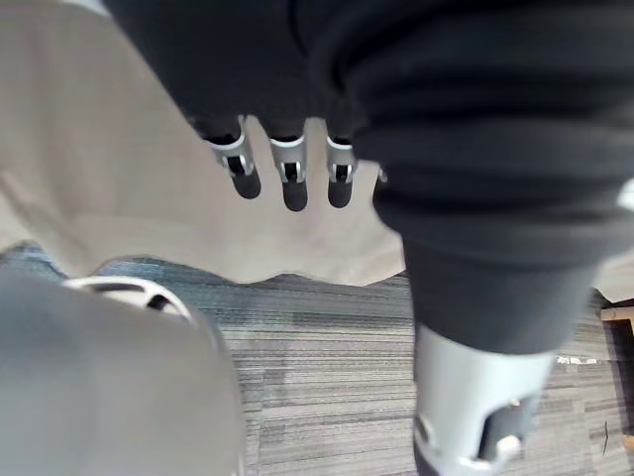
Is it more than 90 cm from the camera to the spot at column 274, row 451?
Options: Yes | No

No

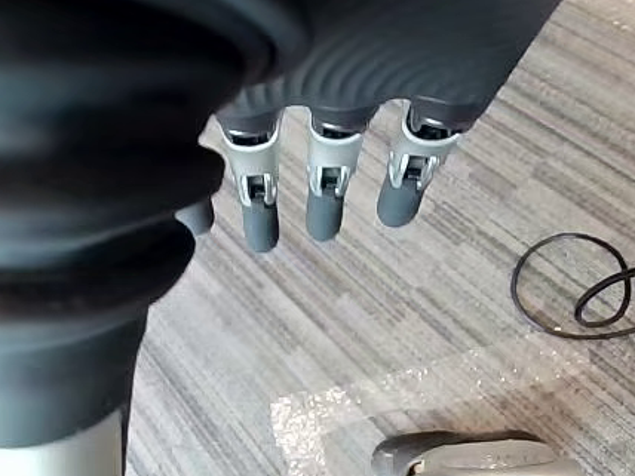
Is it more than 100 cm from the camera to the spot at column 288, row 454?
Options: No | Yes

No

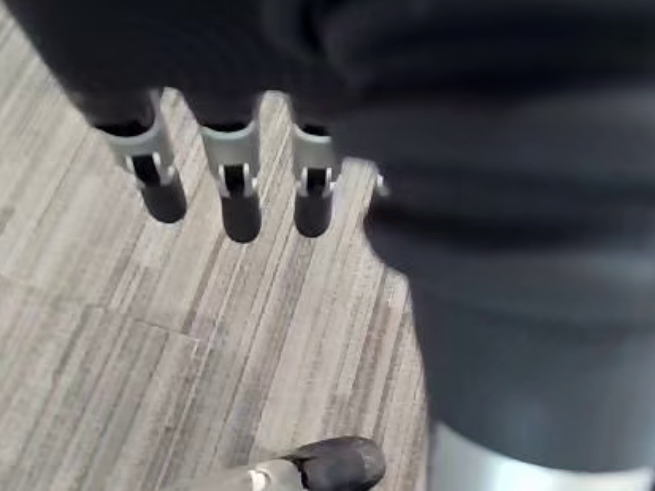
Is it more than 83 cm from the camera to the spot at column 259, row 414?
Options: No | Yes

No

